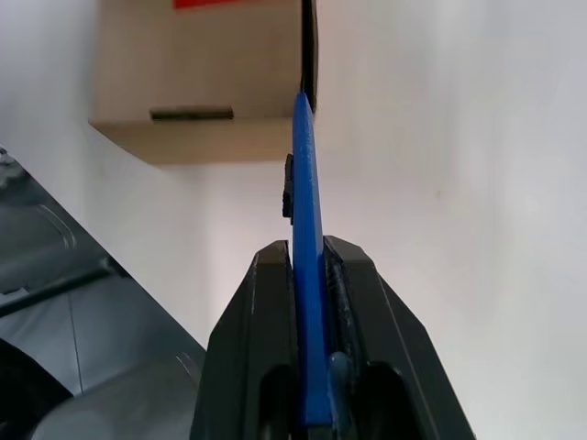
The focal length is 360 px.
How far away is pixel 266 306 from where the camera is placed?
0.065 meters

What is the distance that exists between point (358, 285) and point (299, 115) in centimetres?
7.1

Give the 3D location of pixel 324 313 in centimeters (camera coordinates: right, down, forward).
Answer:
(0.7, 1.8, 6.9)

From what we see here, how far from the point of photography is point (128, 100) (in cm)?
15.8

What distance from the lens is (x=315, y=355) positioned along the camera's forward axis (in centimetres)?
6.3

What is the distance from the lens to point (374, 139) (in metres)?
0.201

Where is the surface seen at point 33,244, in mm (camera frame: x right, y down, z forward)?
(-287, 27, 404)

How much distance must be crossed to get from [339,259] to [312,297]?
1.1cm

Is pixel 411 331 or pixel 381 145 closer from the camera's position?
pixel 411 331

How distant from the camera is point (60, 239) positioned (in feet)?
1.372

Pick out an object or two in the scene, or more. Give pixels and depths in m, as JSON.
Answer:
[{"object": "cutter", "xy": [306, 266], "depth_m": 0.075}]

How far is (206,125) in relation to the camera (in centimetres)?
15.7

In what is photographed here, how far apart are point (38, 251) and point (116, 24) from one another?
1.130 feet

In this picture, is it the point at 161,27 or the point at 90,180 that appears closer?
the point at 161,27

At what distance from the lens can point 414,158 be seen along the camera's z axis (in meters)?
0.200

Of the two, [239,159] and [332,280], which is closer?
[332,280]

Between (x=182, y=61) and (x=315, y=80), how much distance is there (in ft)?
0.193

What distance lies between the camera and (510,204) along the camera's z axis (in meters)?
0.193
